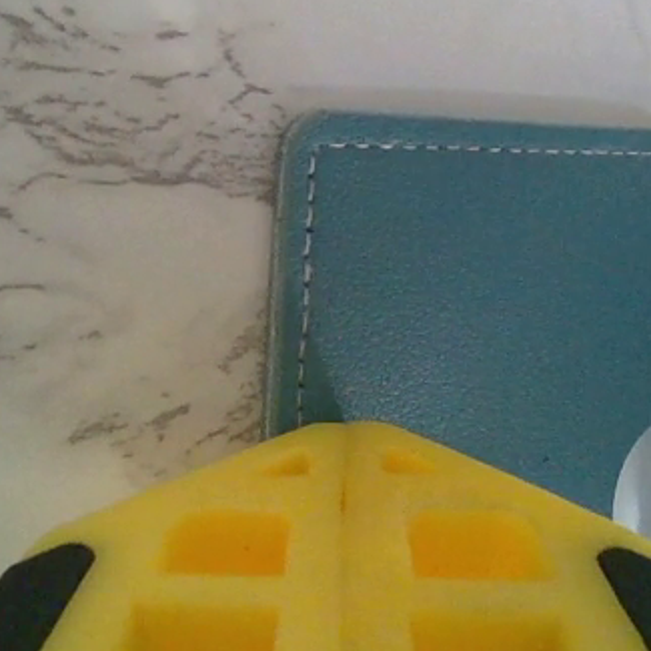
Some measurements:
Q1. Next target the open teal stitched folding wallet at [479, 285]: what gripper-frame move gets the fingertips there, in cm?
A1. right: 1.7; up: 1.7; forward: 1.5

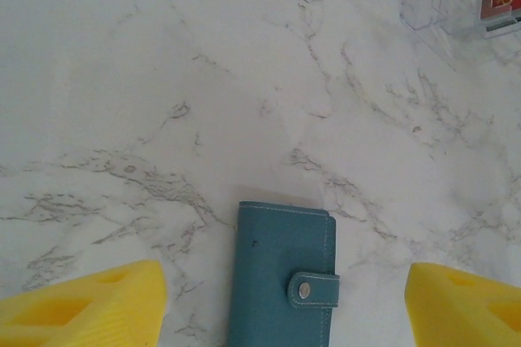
Q2. Next target the shut teal wallet: what gripper-frame move gets the fingertips there, in cm?
A2. left: 0.2; down: 9.3; forward: 7.7

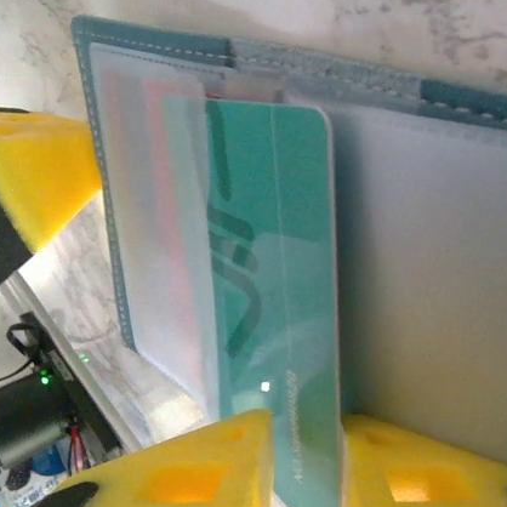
Q3. Next target the green card at [274, 260]: what gripper-frame move gets the fingertips there, in cm?
A3. left: 0.6; up: 3.3; forward: 1.1

